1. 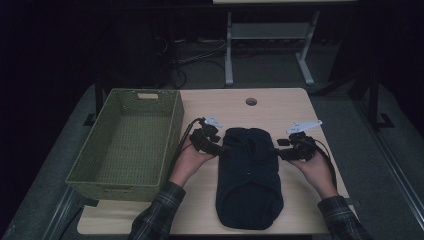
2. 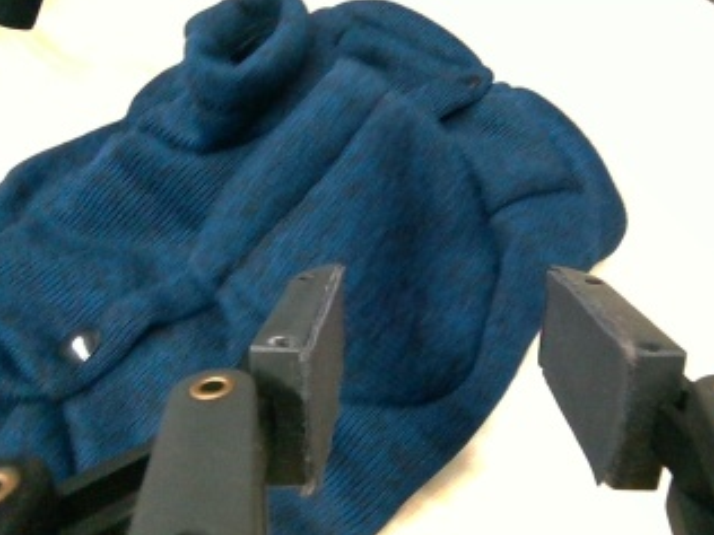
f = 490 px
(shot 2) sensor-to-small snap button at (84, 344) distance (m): 0.17
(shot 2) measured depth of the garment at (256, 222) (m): 0.15
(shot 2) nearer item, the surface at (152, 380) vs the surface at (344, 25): surface at (152, 380)
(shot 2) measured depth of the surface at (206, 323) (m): 0.17
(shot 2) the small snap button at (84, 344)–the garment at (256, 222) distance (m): 0.07
